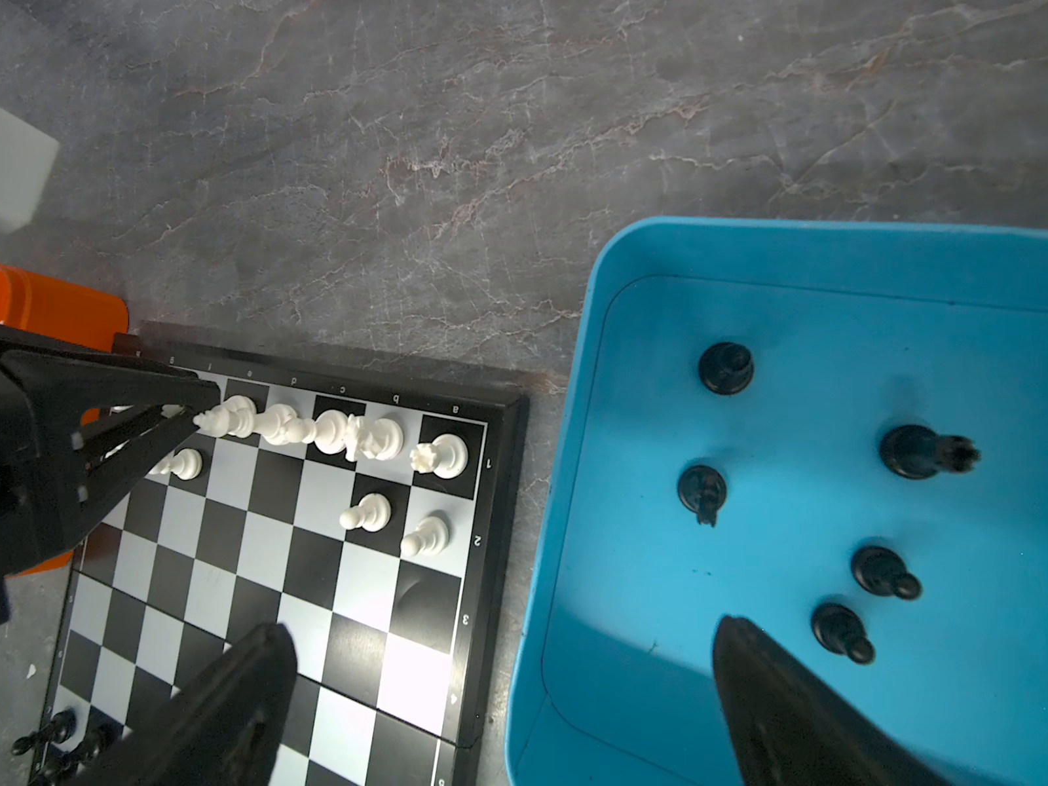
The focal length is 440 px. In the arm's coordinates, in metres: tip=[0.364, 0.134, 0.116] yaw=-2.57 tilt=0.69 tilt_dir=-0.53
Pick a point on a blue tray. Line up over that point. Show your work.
Blue tray: at (971, 331)
Going straight down, the gripper lands at: (554, 574)
Error right in the picture ≈ 0.140 m
Error up in the picture ≈ 0.077 m
Picture right, in the arm's axes = (cos(yaw), sin(yaw)) = (cos(-2.57), sin(-2.57)) = (-0.841, -0.541)
Picture up, in the arm's axes = (-sin(yaw), cos(yaw)) = (0.541, -0.841)
Move = error right * picture right + error up * picture up = 0.140 * (-0.841, -0.541) + 0.077 * (0.541, -0.841) = (-0.076, -0.140) m
Target = tip + move = (0.364, 0.134) + (-0.076, -0.140) = (0.288, -0.006) m
Distance to move = sqrt((-0.076)^2 + (-0.140)^2) = 0.159 m
Lined up before the move (within 0.02 m)? 0.159 >= 0.02, so no
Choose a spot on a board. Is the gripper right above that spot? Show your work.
Board: at (221, 552)
Going straight down, the gripper lands at: (554, 574)
Error right in the picture ≈ -0.189 m
Error up in the picture ≈ -0.011 m, ignoring height (the point only appears above the landing spot because of the viewpoint)
Picture right, in the arm's axes = (cos(yaw), sin(yaw)) = (cos(-2.57), sin(-2.57)) = (-0.841, -0.541)
Picture up, in the arm's axes = (-sin(yaw), cos(yaw)) = (0.541, -0.841)
Move = error right * picture right + error up * picture up = -0.189 * (-0.841, -0.541) + (-0.011) * (0.541, -0.841) = (0.153, 0.112) m
Target = tip + move = (0.364, 0.134) + (0.153, 0.112) = (0.517, 0.246) m
Distance to move = sqrt(0.153^2 + 0.112^2) = 0.190 m
Lined up (within 0.02 m)? 0.190 >= 0.02, so no
